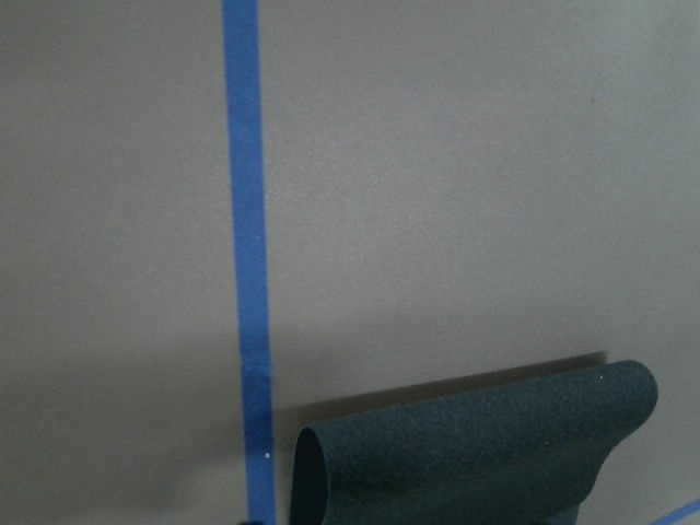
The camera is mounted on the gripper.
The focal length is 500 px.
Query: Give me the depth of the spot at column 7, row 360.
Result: 138 mm
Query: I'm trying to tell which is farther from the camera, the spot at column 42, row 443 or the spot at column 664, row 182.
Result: The spot at column 664, row 182
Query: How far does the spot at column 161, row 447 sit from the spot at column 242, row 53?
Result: 126 mm
